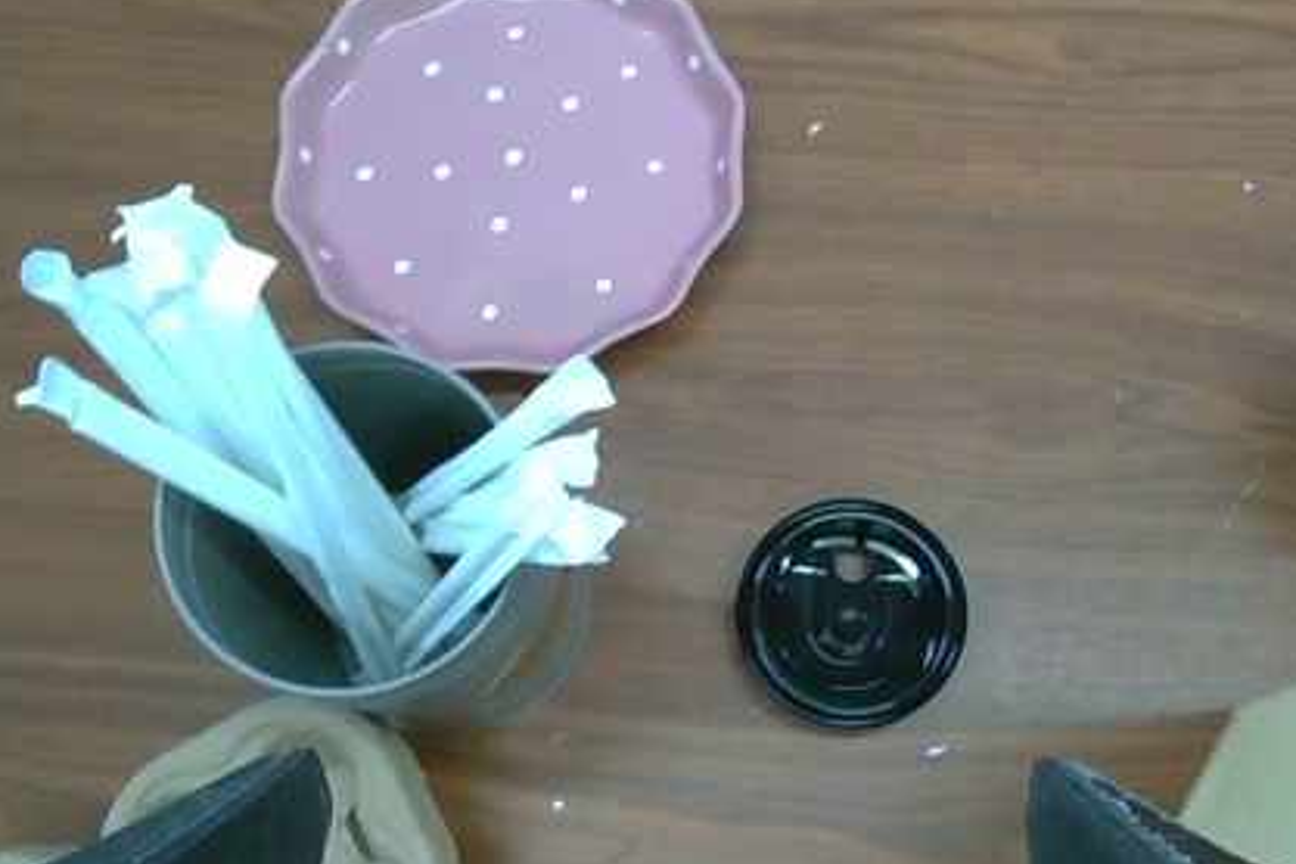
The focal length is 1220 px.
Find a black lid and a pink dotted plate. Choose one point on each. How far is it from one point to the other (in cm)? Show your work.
Black lid: pixel (853, 595), depth ≈ 48.3 cm
Pink dotted plate: pixel (514, 119), depth ≈ 51.9 cm
Difference across the image ≈ 24.9 cm
Depth difference = 51.9 − 48.3 = 3.6 cm
Straight-line distance = √(difference across the image² + depth difference²) = √(24.9² + 3.6²) = 25.2 cm
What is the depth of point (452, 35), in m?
0.525
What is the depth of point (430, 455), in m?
0.400
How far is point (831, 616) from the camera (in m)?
0.482
